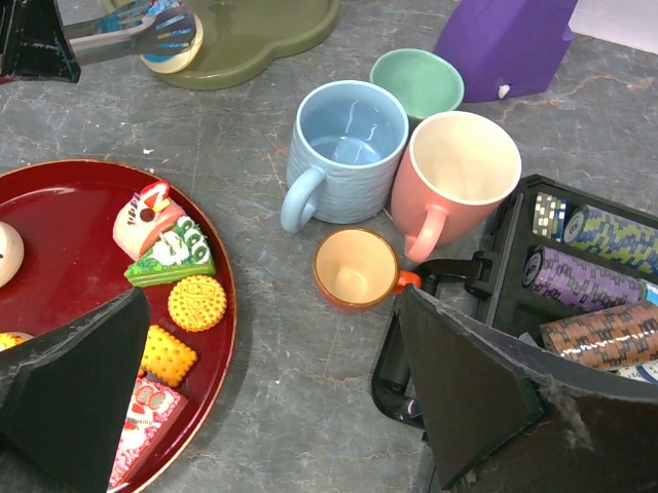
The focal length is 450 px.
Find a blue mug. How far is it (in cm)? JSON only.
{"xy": [351, 133], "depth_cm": 40.4}
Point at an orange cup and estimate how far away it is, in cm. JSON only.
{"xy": [360, 276], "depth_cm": 34.7}
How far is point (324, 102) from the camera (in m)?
0.381
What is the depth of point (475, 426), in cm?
9.2
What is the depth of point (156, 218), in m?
0.357
